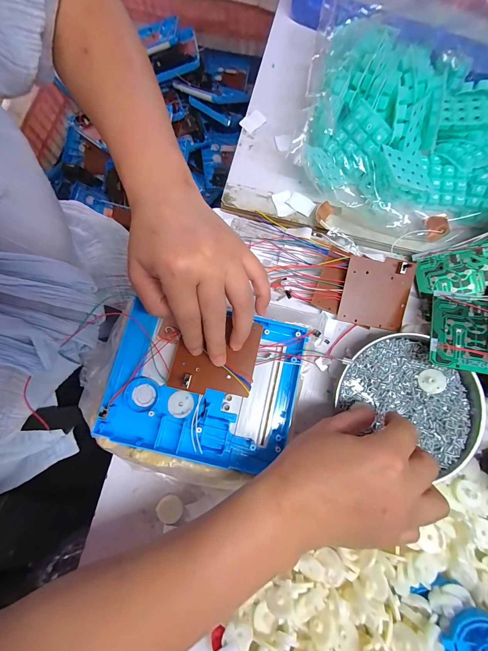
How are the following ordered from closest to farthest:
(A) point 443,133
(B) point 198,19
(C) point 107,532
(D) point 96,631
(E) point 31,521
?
(D) point 96,631
(C) point 107,532
(A) point 443,133
(E) point 31,521
(B) point 198,19

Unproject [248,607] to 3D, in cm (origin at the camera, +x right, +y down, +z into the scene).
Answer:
(0.4, 24.9, 24.9)

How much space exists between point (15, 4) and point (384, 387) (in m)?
0.409

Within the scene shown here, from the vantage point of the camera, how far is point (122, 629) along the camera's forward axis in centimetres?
15.5

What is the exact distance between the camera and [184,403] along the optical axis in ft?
0.840

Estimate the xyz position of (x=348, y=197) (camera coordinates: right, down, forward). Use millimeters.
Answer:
(107, -132, 290)

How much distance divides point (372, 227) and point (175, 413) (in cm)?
28.1

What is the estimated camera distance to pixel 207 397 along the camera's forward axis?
0.259 m

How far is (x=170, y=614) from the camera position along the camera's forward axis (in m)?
0.159

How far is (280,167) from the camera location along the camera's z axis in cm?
32.5

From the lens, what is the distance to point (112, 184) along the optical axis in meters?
0.686

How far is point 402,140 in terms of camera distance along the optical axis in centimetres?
29.7

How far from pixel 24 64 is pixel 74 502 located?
2.877ft

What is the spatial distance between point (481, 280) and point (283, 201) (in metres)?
0.216

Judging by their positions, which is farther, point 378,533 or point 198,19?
point 198,19

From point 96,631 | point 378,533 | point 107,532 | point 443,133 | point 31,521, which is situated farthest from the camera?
point 31,521

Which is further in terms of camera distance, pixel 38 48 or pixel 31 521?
pixel 31 521

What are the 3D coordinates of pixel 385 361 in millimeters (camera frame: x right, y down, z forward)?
(142, 37, 282)

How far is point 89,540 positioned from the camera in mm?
256

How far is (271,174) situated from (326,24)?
7.10 inches

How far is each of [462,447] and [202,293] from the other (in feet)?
0.915

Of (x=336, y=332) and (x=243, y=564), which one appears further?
(x=336, y=332)

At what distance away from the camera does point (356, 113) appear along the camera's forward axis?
28.9cm
